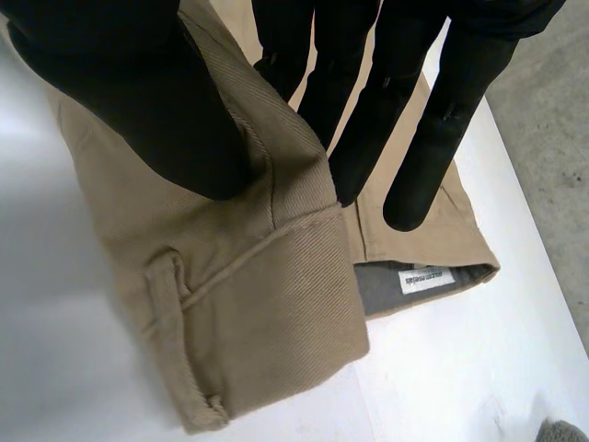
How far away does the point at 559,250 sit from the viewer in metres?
0.587

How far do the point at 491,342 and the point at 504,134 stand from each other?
0.420 meters

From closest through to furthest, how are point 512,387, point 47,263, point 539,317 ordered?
point 47,263 → point 512,387 → point 539,317

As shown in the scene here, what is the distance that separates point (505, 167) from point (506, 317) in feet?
0.964

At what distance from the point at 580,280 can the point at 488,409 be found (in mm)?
391

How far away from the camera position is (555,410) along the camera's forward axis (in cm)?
41.1

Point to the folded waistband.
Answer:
[267,295]

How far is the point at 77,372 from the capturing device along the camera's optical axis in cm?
14.4

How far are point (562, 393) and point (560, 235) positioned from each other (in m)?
0.257

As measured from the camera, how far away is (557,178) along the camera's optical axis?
0.581 meters

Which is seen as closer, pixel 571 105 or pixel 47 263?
pixel 47 263

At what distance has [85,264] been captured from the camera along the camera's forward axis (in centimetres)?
15.4

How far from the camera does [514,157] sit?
62.0 centimetres

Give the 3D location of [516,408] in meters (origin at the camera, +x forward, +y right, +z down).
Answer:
(0.350, 0.220, 0.185)

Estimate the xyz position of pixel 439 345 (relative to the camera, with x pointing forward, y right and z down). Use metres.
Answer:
(0.295, 0.121, 0.104)

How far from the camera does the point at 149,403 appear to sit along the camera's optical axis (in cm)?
15.5

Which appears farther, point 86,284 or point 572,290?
point 572,290

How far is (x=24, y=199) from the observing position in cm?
14.7

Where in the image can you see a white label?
[428,279]
